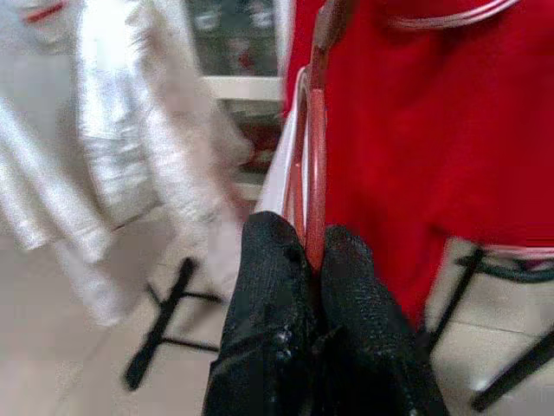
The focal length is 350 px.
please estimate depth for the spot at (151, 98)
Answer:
The depth of the spot at (151, 98) is 329 mm.
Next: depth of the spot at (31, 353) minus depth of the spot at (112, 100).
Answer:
Behind the spot at (112, 100), at a greater camera distance, sits the spot at (31, 353), by 522 mm.
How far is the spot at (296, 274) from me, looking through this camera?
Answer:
The camera depth at the spot at (296, 274) is 66 mm.
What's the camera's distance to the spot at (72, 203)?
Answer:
The spot at (72, 203) sits 410 mm from the camera.
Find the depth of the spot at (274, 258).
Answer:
The distance between the camera and the spot at (274, 258) comes out to 69 mm.
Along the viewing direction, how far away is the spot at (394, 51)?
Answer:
From the viewpoint of this photo, the spot at (394, 51) is 336 mm away.
